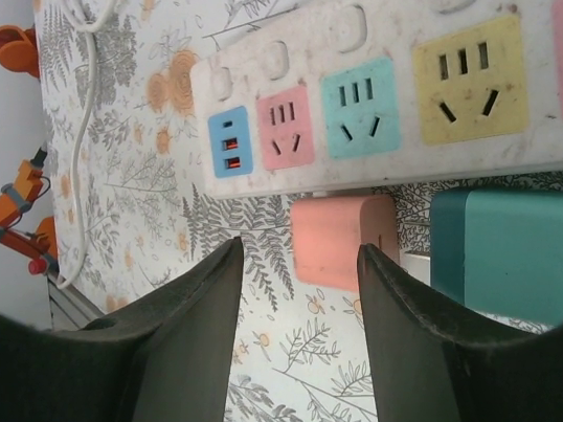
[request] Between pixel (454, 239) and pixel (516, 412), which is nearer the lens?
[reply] Pixel (516, 412).
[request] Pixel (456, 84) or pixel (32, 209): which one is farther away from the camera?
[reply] Pixel (32, 209).
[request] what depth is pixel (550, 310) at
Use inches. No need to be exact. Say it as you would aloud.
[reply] Five inches.
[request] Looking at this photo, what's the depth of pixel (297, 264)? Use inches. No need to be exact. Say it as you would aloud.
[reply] Eight inches.
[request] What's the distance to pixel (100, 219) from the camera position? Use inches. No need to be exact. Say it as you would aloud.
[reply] Eighteen inches.
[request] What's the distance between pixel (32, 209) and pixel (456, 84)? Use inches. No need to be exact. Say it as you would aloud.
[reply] Twenty-seven inches.
